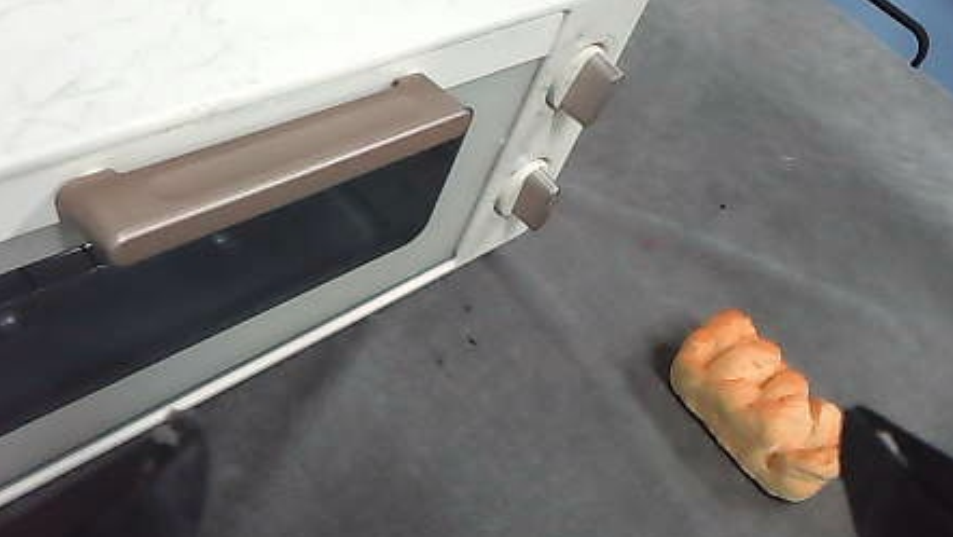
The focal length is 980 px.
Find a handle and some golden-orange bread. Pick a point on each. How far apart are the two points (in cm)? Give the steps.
Handle: at (139, 214), depth ≈ 26.3 cm
Golden-orange bread: at (781, 432), depth ≈ 50.0 cm
Difference in the image plane ≈ 26.0 cm
Depth difference = 50.0 - 26.3 = 23.7 cm
Distance = √(difference in the image plane² + depth difference²) = √(26.0² + 23.7²) = 35.2 cm
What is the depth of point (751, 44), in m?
0.89
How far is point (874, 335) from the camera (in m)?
0.66
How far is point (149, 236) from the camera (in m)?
0.26
